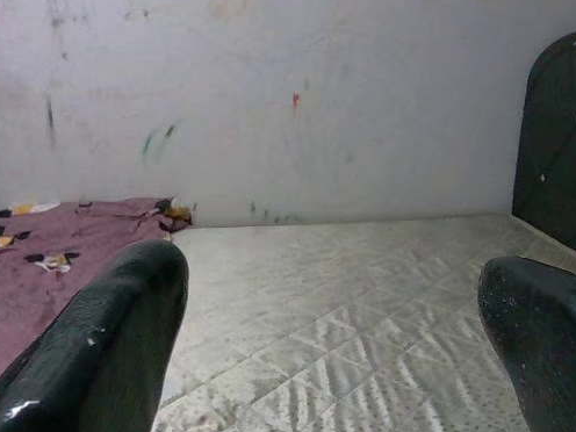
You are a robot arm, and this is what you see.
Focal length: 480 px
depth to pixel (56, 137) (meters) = 1.384
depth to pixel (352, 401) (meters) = 0.682
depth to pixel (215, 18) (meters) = 1.309
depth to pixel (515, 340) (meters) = 0.085
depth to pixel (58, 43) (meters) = 1.318
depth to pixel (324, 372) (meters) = 0.748
